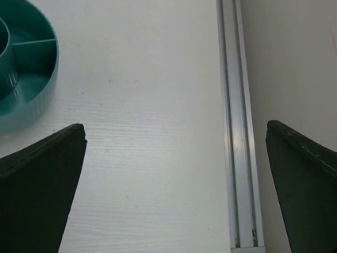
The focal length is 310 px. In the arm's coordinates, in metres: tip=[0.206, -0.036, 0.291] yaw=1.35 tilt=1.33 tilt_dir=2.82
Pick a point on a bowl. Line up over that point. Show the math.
Bowl: at (43, 94)
Spot straight below the gripper: (99, 192)
Error right in the image ≈ -0.075 m
Error up in the image ≈ 0.080 m
Image right, in the arm's axes = (cos(yaw), sin(yaw)) = (cos(1.35), sin(1.35)) = (0.219, 0.976)
Image up, in the arm's axes = (-sin(yaw), cos(yaw)) = (-0.976, 0.219)
Move = error right × image right + error up × image up = -0.075 × (0.219, 0.976) + 0.080 × (-0.976, 0.219) = (-0.095, -0.056) m
Goal = tip + move = (0.206, -0.036) + (-0.095, -0.056) = (0.111, -0.092) m
Length of the move = √((-0.095)² + (-0.056)²) = 0.110 m
Already lined up (within 0.02 m)? 0.110 ≥ 0.02, so no
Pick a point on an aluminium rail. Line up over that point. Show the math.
Aluminium rail: at (232, 94)
Spot straight below the gripper: (99, 192)
Error right in the image ≈ 0.206 m
Error up in the image ≈ 0.167 m
Image right, in the arm's axes = (cos(yaw), sin(yaw)) = (cos(1.35), sin(1.35)) = (0.219, 0.976)
Image up, in the arm's axes = (-sin(yaw), cos(yaw)) = (-0.976, 0.219)
Move = error right × image right + error up × image up = 0.206 × (0.219, 0.976) + 0.167 × (-0.976, 0.219) = (-0.118, 0.238) m
Goal = tip + move = (0.206, -0.036) + (-0.118, 0.238) = (0.088, 0.202) m
Length of the move = √((-0.118)² + 0.238²) = 0.266 m
Already lined up (within 0.02 m)? 0.266 ≥ 0.02, so no
